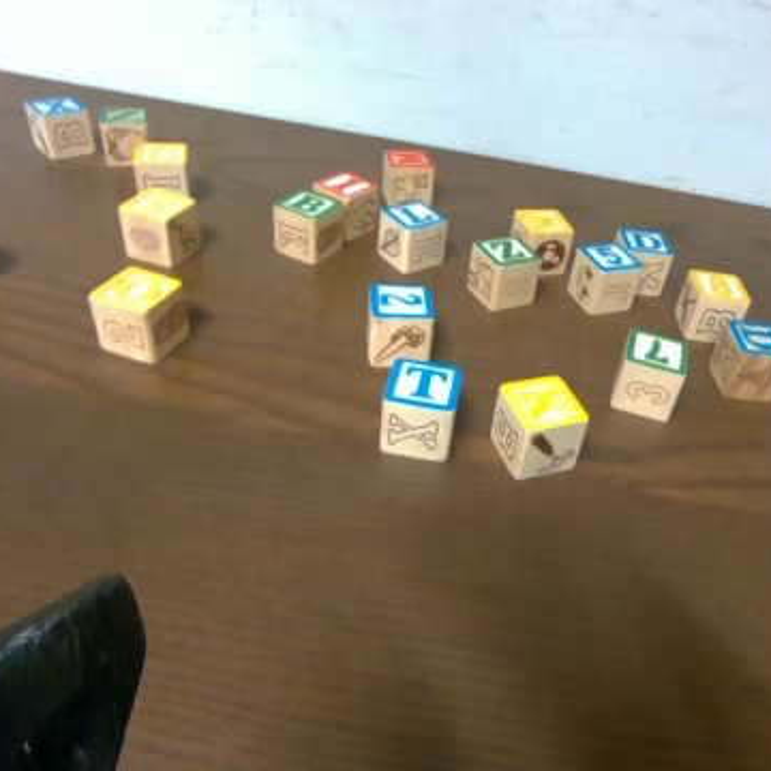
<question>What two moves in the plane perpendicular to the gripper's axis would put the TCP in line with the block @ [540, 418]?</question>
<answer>0.9 inches to the right and 2.4 inches down</answer>
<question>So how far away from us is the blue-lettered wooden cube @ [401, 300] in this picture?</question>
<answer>13.1 inches</answer>
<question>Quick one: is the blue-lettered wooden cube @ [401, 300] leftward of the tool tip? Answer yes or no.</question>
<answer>Yes</answer>
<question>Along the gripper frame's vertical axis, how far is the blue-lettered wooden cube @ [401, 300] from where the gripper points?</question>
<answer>1.2 inches down</answer>
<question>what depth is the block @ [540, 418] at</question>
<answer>11.2 inches</answer>
